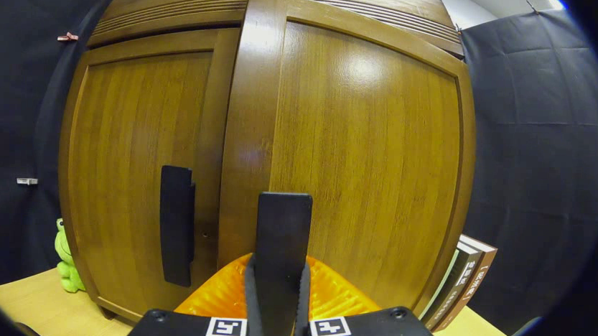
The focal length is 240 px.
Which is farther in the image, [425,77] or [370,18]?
[425,77]

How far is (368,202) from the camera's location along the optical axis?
0.196 m

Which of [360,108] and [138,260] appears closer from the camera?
[360,108]

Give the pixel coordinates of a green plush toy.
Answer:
(65, 261)

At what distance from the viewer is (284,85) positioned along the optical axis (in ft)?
0.543

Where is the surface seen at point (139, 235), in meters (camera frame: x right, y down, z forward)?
(-0.184, 0.094, 0.212)

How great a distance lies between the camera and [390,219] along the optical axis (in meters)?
0.205

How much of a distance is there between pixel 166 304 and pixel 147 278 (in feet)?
0.184

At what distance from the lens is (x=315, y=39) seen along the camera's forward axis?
17.0cm

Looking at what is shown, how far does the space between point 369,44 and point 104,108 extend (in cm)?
31.1

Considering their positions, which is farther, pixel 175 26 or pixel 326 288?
pixel 175 26

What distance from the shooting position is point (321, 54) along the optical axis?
172 mm

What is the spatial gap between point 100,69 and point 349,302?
0.373m

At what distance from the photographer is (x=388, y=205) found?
0.202 metres

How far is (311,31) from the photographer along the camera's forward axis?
0.553 feet

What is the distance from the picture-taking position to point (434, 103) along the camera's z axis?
0.205m

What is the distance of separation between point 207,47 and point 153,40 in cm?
8.1

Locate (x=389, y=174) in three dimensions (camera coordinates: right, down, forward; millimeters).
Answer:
(83, 8, 198)
